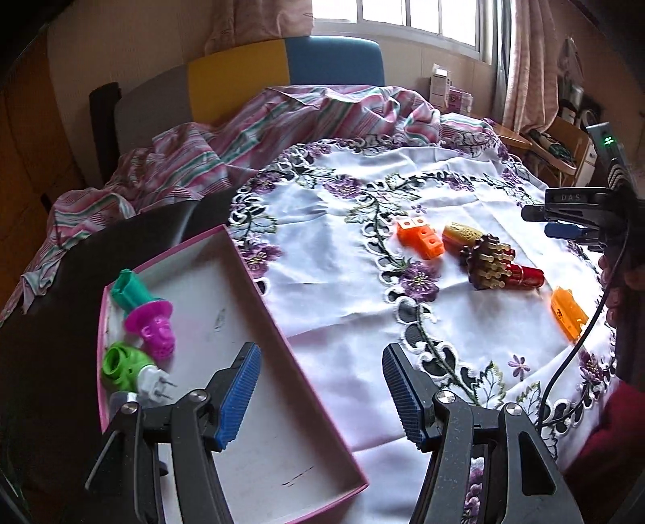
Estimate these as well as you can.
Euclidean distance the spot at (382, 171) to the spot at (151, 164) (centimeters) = 62.4
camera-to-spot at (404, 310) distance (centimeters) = 23.3
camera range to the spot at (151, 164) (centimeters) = 53.0
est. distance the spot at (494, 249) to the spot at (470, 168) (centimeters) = 33.4
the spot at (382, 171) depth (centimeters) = 41.4
